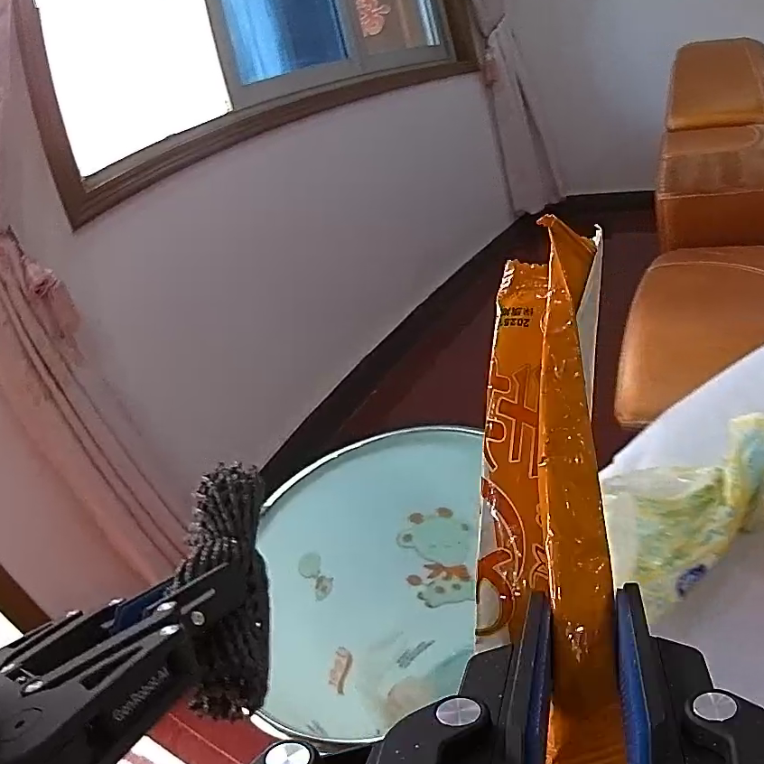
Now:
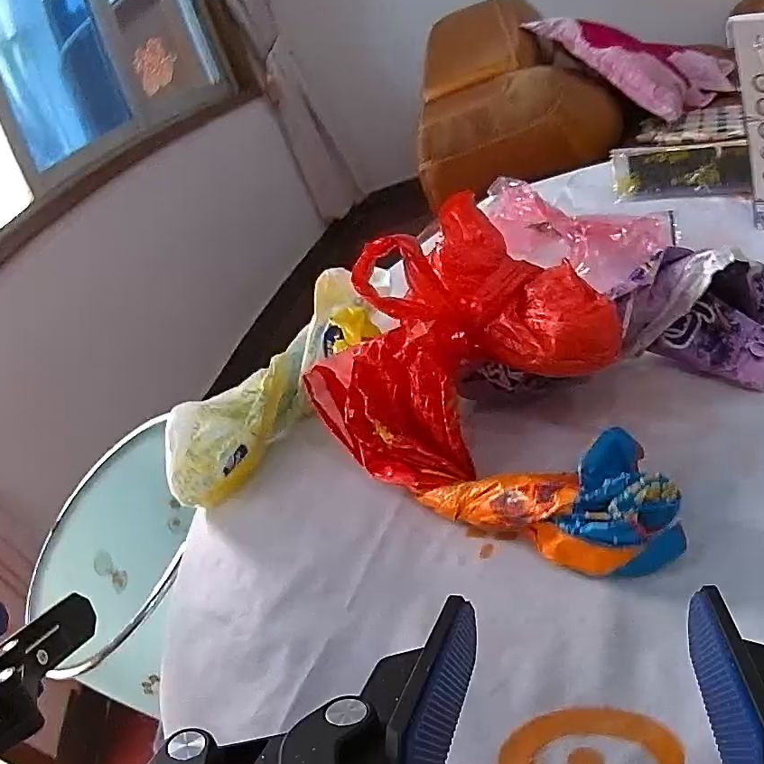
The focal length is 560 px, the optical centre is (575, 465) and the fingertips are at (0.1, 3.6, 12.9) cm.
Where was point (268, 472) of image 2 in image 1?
[695, 592]
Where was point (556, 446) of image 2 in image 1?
out of view
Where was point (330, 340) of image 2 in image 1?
out of view
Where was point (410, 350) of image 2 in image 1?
out of view
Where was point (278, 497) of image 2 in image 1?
[727, 630]
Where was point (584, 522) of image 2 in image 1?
out of view
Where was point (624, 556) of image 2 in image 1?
out of view
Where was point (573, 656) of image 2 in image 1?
out of view
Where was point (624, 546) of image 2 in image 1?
out of view
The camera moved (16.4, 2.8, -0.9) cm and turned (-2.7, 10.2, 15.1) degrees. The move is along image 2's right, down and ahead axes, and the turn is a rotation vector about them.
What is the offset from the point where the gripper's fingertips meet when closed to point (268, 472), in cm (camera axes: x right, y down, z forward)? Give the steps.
In image 1: (695, 592)
Lens distortion: too large to triangulate
Depth: about 23.3 cm
Right of the camera: about -14.4 cm
Down from the camera: about 0.4 cm
Offset = (right, down, depth) - fingertips = (-14.4, 0.4, 23.3) - (0.1, 3.6, 12.9) = (-14.5, -3.2, 10.4) cm
Would closing now pinch that exact spot? no
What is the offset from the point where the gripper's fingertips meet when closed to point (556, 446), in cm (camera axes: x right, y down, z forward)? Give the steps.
In image 1: out of view, so can't triangulate
Depth: about 21.3 cm
Right of the camera = (x - centre x) * depth / focal length = (556 - 575) * 21.3 / 560 = -0.7 cm
Down from the camera = (y - centre y) * depth / focal length = (446 - 465) * 21.3 / 560 = -0.7 cm
Offset = (right, down, depth) - fingertips = (-0.7, -0.7, 21.3) - (0.1, 3.6, 12.9) = (-0.8, -4.3, 8.4) cm
Would closing now pinch that exact spot? no
